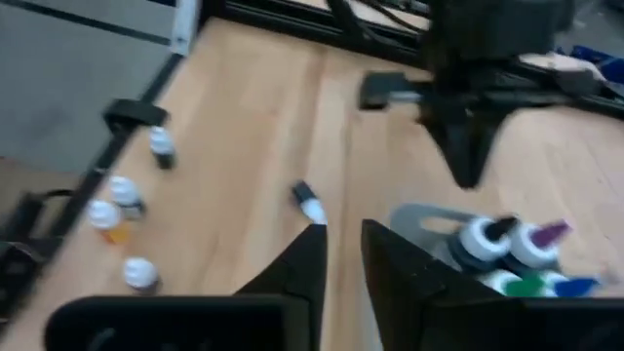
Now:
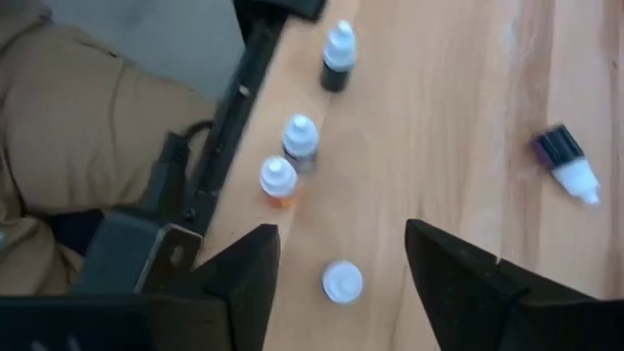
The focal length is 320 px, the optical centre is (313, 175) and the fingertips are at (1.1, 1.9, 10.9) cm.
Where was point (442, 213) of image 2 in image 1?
[231, 238]
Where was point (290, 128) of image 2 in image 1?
[113, 184]
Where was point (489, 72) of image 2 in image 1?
[272, 153]
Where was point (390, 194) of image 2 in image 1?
[197, 231]
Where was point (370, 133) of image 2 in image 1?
[188, 193]
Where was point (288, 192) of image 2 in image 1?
[110, 225]
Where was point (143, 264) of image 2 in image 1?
out of view
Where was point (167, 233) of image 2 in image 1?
[8, 250]
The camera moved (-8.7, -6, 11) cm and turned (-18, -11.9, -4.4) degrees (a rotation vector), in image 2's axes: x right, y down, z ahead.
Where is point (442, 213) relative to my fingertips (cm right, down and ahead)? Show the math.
Match in image 1: (231, 238)
Lens distortion: small
With the camera's turn undone = (231, 238) rotated by (18, 11.9, 4.4) degrees = (299, 132)
Parallax in x = 299 - 442 = -143 px
Pixels from centre = 299 - 313 = -14 px
Depth = (focal length × move right - pixels from centre × move ahead) / parallax = (320 × (-8.7) - (-14) × 11) / (-143) = (-2784 - (-154)) / (-143) = -2630 / (-143) = 18.4 cm
Right of the camera = (x - centre x) × depth / focal length = (442 - 313) × 18.4 / 320 = 7.4 cm
Down from the camera = (y - centre y) × depth / focal length = (213 - 175) × 18.4 / 320 = 2.2 cm
From the fingertips = (right, down, depth) - fingertips = (7.4, 2.2, 18.4) - (1.1, 1.9, 10.9) = (6.3, 0.3, 7.5) cm
If I closed now, would that point be between the fingertips? no
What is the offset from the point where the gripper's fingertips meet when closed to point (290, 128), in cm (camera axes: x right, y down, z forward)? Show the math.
Match in image 1: (113, 184)
Lens distortion: small
With the camera's turn undone = (113, 184) rotated by (18, 11.9, 4.4) degrees = (193, 72)
Parallax in x = 193 - 290 = -97 px
Pixels from centre = 193 - 313 = -120 px
Depth = (focal length × move right - pixels from centre × move ahead) / parallax = (320 × (-8.7) - (-120) × 11) / (-97) = (-2784 - (-1320)) / (-97) = -1464 / (-97) = 15.1 cm
Right of the camera = (x - centre x) × depth / focal length = (290 - 313) × 15.1 / 320 = -1.1 cm
Down from the camera = (y - centre y) × depth / focal length = (128 - 175) × 15.1 / 320 = -2.2 cm
From the fingertips = (right, down, depth) - fingertips = (-1.1, -2.2, 15.1) - (1.1, 1.9, 10.9) = (-2.2, -4.1, 4.2) cm
If I closed now, would that point be between the fingertips? no
